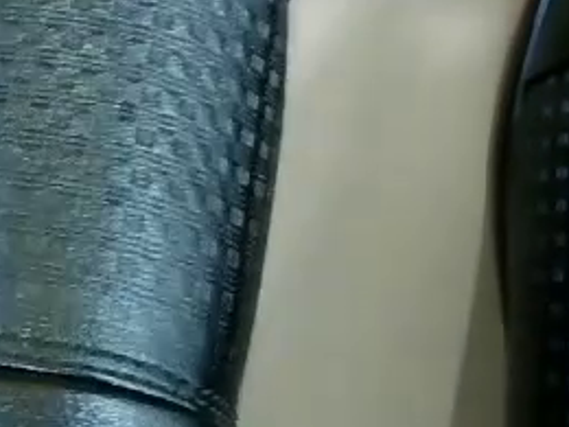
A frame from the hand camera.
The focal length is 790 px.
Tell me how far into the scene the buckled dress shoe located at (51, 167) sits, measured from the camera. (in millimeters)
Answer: 88 millimeters
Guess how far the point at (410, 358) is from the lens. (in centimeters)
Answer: 18.7 centimeters
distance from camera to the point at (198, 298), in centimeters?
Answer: 9.6 centimeters
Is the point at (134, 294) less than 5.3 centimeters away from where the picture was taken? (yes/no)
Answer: no
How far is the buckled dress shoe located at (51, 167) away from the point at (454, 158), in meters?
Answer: 0.106 meters
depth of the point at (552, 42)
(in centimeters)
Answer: 14.7 centimeters
